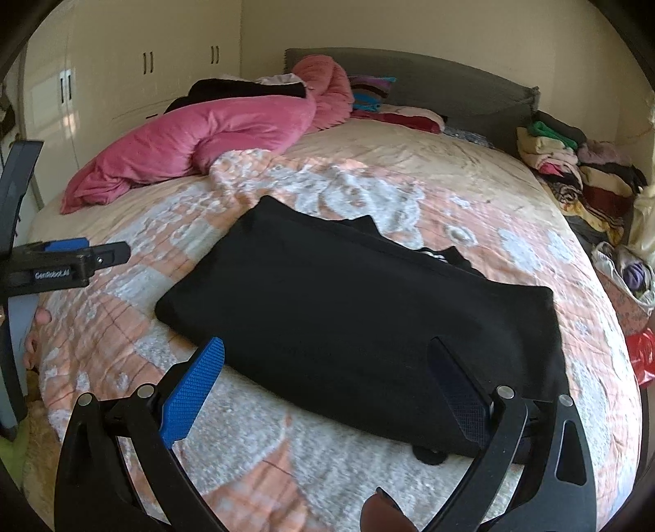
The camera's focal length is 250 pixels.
Query: Given the point at column 329, row 252 and the point at column 338, row 465, return the one closer to the camera.
Result: the point at column 338, row 465
Query: Compute the depth of the point at column 172, row 401 in camera coordinates.
Result: 6.1 cm
Query: Looking at this photo, would you say the point at column 368, row 188 is nearer to the camera than the point at column 456, row 288?
Result: nope
